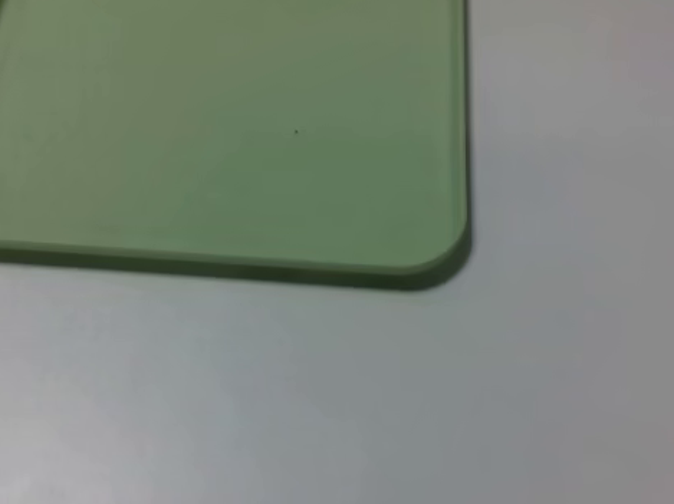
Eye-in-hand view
Operator: Does the camera see point (371, 313) at a greater distance than point (174, 43)?
Robot: no
Operator: Depth-wise, which is further back, point (595, 99) or point (510, 349)?
Robot: point (595, 99)
Operator: Tell me the distance between point (371, 313) and point (499, 246). Use cm.
Robot: about 7.5 centimeters
Operator: Along the viewing direction, how far away is point (499, 246) in cm?
Robot: about 43.3 centimeters
Operator: From this vantage point, how far off is point (457, 365) in cm?
Robot: about 39.6 centimeters
Operator: What's the distance to point (257, 341) from the camera position in cm?
Robot: about 39.9 centimeters
